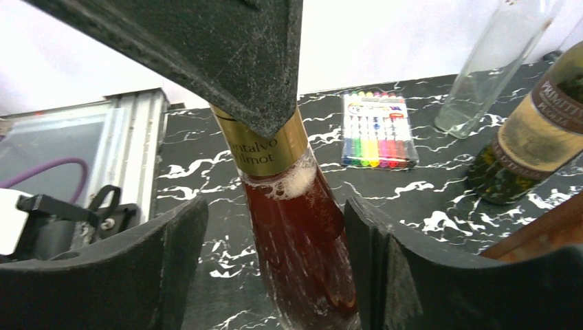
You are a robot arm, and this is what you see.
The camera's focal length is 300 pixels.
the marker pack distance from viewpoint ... 0.439m
